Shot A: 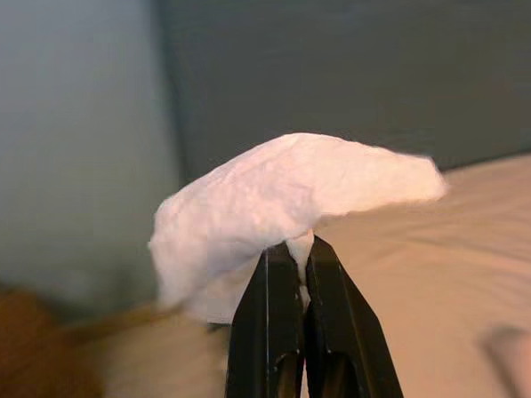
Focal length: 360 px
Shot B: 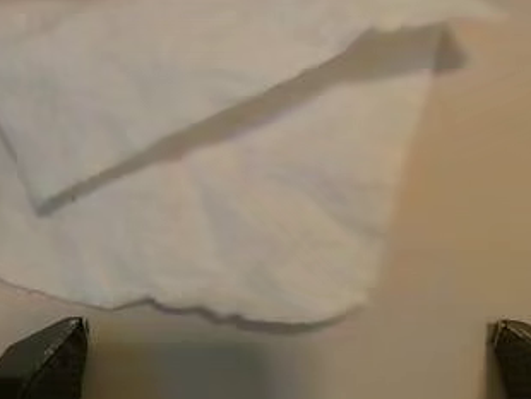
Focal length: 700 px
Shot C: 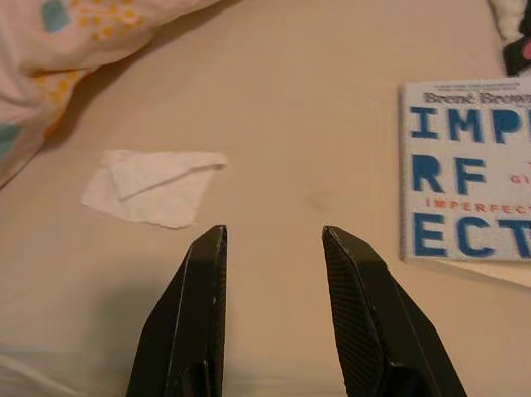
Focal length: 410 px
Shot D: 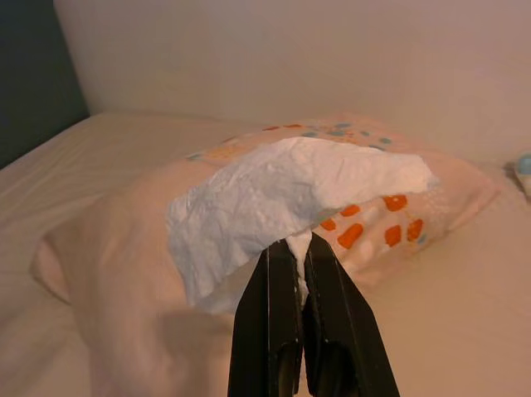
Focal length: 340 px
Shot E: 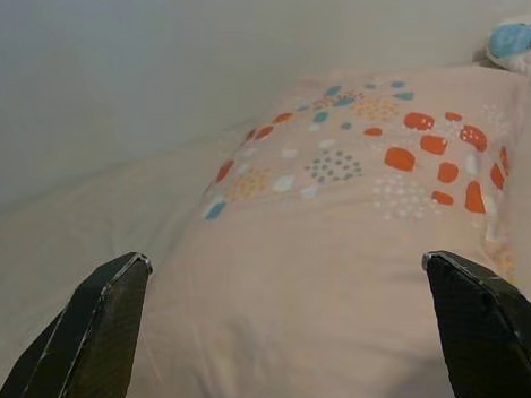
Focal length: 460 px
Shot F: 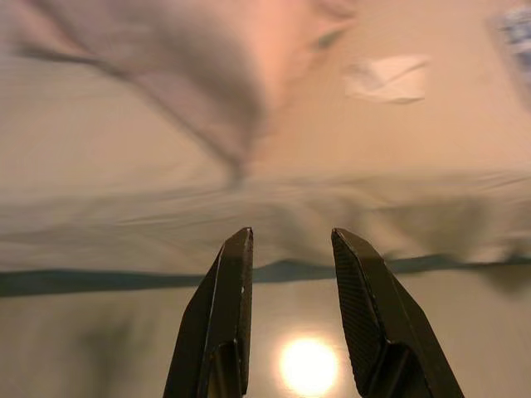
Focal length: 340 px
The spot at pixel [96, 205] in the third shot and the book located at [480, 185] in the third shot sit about 32.1 centimeters from each other.
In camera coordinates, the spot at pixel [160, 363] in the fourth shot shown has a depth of 26.9 centimeters.
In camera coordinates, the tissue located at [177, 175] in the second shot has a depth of 12.1 centimeters.
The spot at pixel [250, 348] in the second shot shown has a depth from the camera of 11.0 centimeters.
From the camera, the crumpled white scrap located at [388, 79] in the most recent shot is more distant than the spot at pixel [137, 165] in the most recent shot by 6.0 centimeters.
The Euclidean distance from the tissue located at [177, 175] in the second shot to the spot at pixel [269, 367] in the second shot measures 3.7 centimeters.
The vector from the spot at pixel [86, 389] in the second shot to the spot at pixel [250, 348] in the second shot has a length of 2.7 centimeters.
